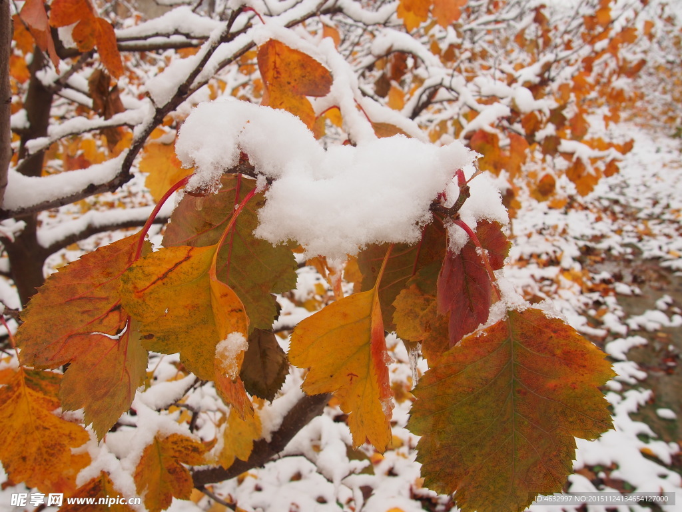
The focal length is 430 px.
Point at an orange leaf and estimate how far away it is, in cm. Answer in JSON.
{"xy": [87, 335], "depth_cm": 16.9}
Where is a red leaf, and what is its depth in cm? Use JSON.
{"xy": [470, 281], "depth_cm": 17.0}
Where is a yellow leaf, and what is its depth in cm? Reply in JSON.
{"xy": [349, 364], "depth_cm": 16.1}
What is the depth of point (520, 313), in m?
0.159
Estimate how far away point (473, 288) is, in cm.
16.9
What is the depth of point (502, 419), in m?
0.154
